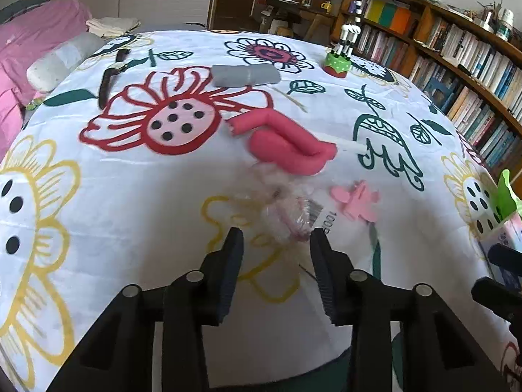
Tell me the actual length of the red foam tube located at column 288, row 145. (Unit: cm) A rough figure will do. 8 centimeters.
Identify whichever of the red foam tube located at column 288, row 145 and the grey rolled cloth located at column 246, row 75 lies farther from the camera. The grey rolled cloth.
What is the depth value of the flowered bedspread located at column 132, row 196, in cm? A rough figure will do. 13 centimeters.
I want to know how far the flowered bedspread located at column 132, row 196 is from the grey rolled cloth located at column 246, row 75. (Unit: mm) 179 millimeters.
